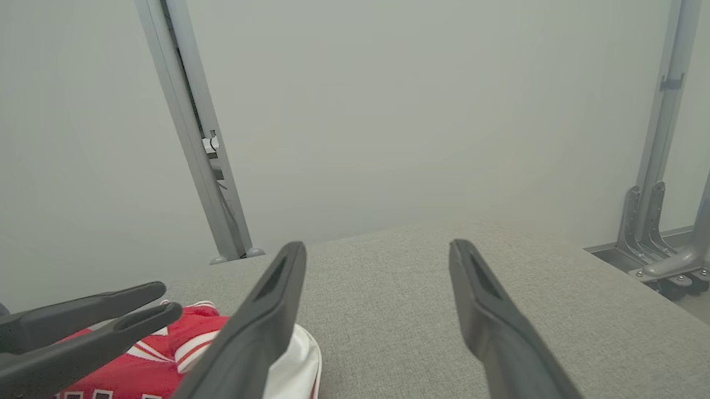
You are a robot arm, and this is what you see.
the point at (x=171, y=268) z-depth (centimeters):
74.1
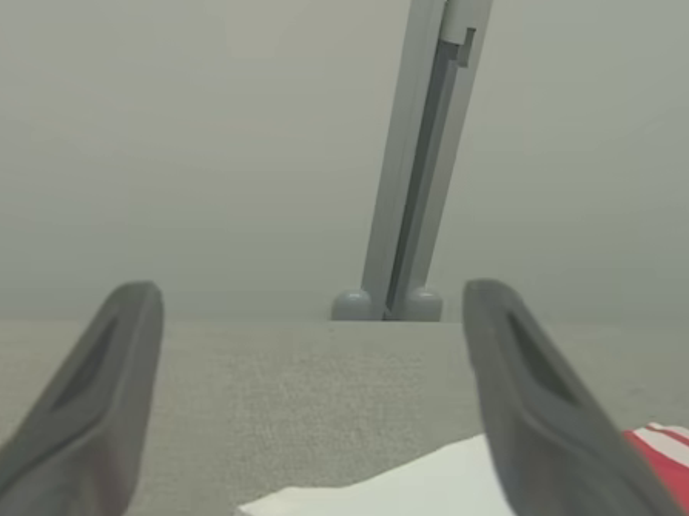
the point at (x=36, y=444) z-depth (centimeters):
7.9
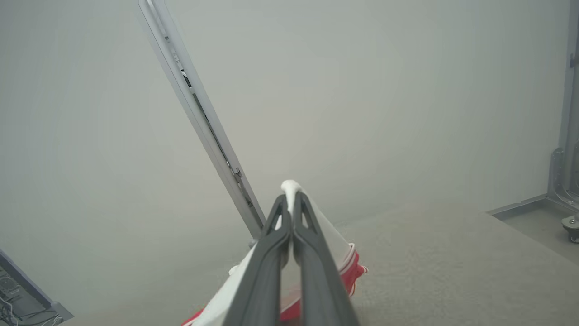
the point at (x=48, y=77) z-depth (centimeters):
57.1
